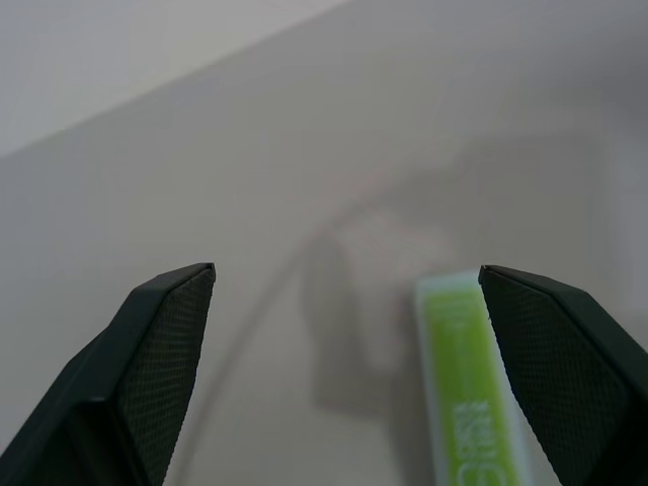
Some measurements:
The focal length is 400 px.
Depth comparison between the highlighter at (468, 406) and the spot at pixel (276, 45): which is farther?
The spot at pixel (276, 45), it's more distant.
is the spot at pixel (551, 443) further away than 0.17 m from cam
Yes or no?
no
